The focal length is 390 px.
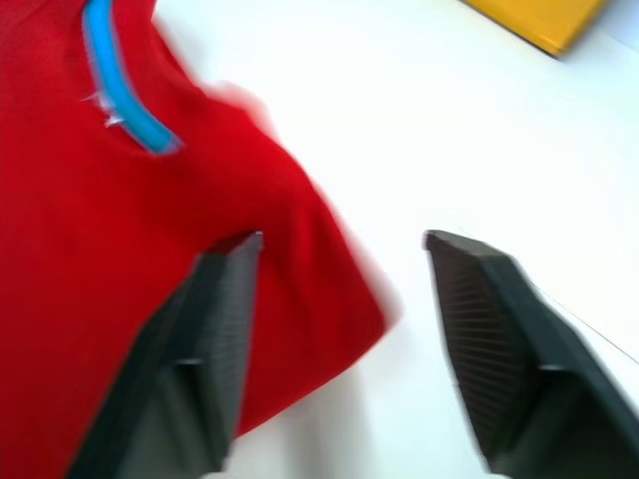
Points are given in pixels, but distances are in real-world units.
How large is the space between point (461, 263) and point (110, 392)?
67mm

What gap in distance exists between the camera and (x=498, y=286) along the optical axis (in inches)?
2.62

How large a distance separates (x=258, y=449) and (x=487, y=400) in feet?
0.209

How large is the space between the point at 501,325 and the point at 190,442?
0.054 meters

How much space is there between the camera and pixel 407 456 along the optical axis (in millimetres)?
110

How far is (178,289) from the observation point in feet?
0.228

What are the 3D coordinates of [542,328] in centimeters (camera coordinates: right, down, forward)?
(3.6, 1.5, 6.2)

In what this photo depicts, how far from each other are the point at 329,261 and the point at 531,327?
0.058 meters

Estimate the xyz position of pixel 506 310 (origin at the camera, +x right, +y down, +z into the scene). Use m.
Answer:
(0.031, 0.012, 0.064)

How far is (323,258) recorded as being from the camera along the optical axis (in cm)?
11.1

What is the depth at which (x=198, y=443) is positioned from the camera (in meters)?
0.064

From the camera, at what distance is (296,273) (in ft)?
0.349

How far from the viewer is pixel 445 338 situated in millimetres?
102

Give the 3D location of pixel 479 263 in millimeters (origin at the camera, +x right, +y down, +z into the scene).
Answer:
(29, 5, 72)

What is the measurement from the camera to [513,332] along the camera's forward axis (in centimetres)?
6.3

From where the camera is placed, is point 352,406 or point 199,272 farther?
point 352,406

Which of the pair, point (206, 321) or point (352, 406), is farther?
point (352, 406)

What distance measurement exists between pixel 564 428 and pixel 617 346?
121 mm

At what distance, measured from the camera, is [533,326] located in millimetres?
62
